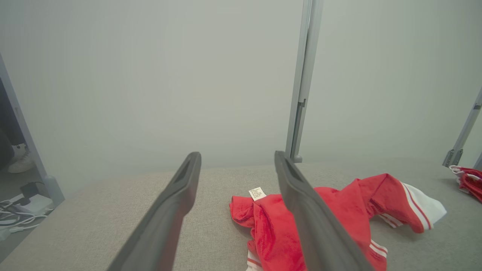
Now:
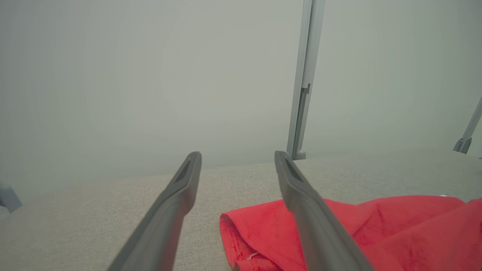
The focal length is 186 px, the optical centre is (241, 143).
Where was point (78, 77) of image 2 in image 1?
[116, 90]
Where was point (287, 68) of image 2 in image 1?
[286, 84]
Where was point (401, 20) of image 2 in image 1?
[389, 43]
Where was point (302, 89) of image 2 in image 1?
[299, 102]
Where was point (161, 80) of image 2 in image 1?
[181, 93]
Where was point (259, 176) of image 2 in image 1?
[255, 172]
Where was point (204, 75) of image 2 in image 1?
[216, 89]
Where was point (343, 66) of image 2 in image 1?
[335, 82]
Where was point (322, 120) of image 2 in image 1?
[317, 128]
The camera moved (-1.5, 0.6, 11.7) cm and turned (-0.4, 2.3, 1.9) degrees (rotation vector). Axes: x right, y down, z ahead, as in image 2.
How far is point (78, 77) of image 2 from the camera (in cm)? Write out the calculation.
Same point in image 1: (116, 90)
Lens distortion: too large to triangulate
Depth ≈ 48.1 cm
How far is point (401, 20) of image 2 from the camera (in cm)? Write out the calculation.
Same point in image 1: (389, 43)
Lens distortion: too large to triangulate
Depth ≈ 61.7 cm
